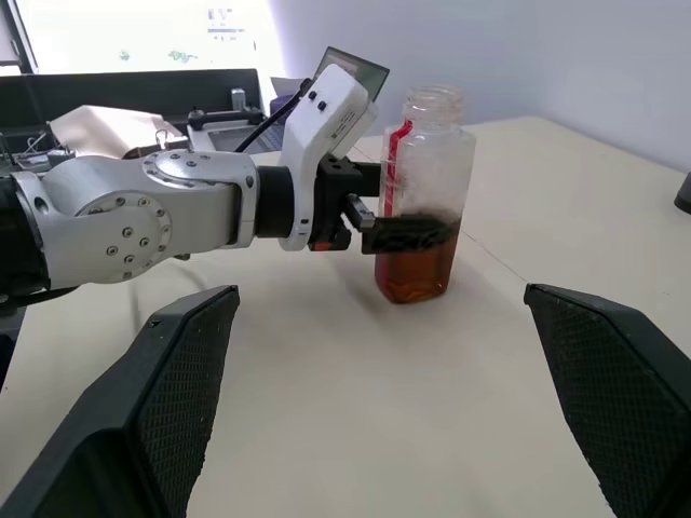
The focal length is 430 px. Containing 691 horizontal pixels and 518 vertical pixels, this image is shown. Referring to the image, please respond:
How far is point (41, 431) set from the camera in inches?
9.34

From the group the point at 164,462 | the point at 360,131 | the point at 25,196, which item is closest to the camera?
the point at 164,462

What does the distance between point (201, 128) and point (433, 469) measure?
1.091 metres

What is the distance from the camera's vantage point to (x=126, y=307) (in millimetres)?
322

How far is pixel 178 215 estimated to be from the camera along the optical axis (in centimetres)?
23.4

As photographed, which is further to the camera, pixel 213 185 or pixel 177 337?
pixel 213 185

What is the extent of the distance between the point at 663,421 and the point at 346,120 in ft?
0.687

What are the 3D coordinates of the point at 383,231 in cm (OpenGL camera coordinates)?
(2.8, 1.8, -27.9)

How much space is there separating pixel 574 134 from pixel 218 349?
757 mm

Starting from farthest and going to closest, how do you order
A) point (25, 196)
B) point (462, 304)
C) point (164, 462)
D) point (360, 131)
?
point (462, 304), point (360, 131), point (25, 196), point (164, 462)

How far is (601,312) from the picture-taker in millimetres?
77

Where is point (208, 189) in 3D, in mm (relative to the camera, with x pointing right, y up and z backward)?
(-74, 39, -238)

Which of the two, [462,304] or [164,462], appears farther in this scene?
[462,304]

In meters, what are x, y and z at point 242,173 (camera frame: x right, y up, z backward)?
(-0.058, 0.050, -0.251)

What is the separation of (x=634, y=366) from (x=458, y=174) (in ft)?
0.783

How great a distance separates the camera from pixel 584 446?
8.0 centimetres

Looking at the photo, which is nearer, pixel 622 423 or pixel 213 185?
pixel 622 423

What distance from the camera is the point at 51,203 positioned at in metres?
0.203

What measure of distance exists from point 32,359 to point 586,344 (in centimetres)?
32.5

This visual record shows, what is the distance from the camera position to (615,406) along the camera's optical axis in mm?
71

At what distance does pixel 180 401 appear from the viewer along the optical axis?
0.228ft

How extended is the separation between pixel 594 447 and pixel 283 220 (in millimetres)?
216

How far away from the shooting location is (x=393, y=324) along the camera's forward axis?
1.031 ft
